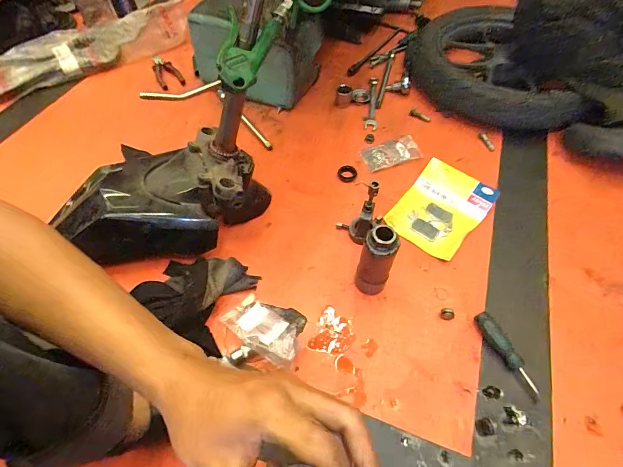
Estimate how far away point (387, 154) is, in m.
0.75
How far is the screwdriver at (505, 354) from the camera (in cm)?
51.2
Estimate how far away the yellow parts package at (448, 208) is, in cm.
66.8
